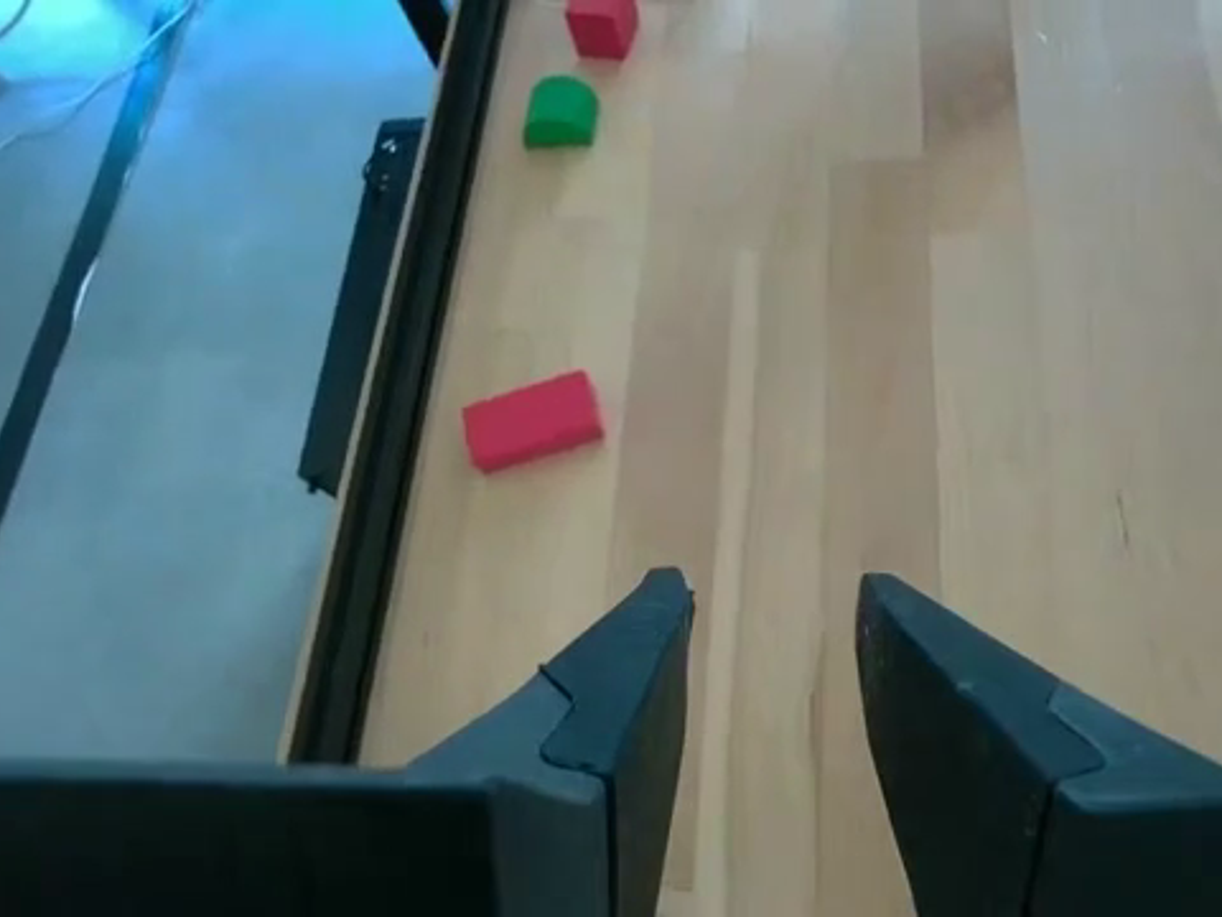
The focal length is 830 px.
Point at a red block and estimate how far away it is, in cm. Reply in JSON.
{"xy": [530, 421], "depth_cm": 37.8}
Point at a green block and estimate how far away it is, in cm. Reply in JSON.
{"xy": [558, 126], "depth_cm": 44.0}
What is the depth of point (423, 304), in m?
0.41
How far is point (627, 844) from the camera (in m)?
0.07
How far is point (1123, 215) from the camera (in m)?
0.39
